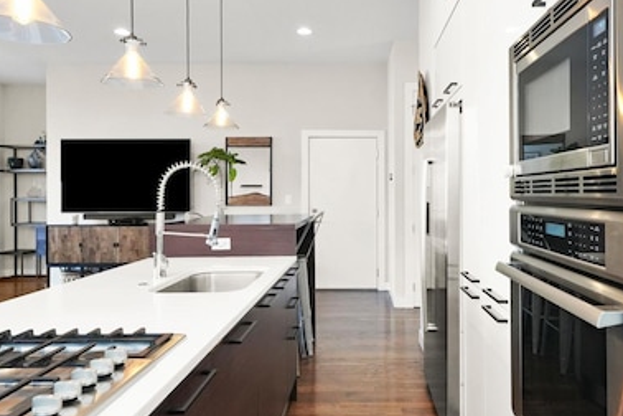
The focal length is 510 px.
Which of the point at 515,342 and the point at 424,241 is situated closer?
the point at 515,342

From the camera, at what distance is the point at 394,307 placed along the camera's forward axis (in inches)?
212

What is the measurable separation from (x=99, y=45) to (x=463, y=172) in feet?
16.7

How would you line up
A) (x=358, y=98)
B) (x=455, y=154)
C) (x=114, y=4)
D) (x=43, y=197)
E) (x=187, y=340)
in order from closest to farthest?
1. (x=187, y=340)
2. (x=455, y=154)
3. (x=114, y=4)
4. (x=358, y=98)
5. (x=43, y=197)

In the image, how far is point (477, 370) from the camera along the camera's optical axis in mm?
2081

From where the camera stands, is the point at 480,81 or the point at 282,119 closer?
the point at 480,81

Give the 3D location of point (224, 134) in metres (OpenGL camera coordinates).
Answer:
(-1.06, 0.93, -6.50)

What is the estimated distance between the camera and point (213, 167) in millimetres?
6036

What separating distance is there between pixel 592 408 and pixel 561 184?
0.47 meters

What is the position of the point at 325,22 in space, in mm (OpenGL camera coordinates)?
(150, 1790, -4870)

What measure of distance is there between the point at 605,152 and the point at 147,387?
3.15 ft

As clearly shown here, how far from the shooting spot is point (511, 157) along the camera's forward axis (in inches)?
58.5

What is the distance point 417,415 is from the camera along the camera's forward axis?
2755 mm

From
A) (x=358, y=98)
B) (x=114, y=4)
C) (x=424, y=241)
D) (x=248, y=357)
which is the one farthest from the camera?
(x=358, y=98)

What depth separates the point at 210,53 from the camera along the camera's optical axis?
20.3 feet

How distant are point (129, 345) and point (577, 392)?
1008 mm

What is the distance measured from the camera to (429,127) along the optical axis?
281 cm

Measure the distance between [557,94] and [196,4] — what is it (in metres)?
4.03

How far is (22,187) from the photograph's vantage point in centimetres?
798

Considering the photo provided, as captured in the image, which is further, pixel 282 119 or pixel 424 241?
pixel 282 119

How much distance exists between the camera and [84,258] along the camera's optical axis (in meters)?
6.15

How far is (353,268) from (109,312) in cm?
488

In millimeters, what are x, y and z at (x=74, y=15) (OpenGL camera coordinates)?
(-2175, 1792, -4936)
